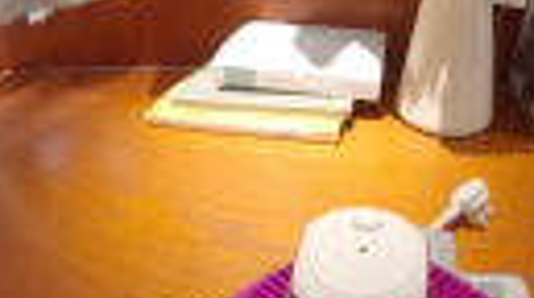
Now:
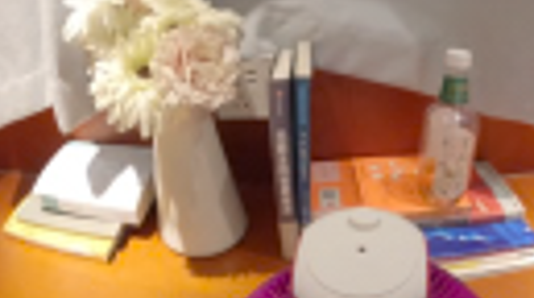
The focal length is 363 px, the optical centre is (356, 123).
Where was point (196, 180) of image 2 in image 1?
[475, 46]
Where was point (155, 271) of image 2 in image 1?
[404, 150]
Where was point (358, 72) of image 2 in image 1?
out of view
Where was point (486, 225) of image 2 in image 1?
out of view
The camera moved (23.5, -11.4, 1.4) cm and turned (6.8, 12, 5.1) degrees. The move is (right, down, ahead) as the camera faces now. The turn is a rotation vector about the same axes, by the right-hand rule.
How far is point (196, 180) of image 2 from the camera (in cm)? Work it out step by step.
In image 1: (475, 46)
Lens distortion: too large to triangulate
Depth ≈ 40.0 cm
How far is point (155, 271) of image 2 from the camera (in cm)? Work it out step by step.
In image 1: (404, 150)
Lens distortion: too large to triangulate
Depth ≈ 38.6 cm
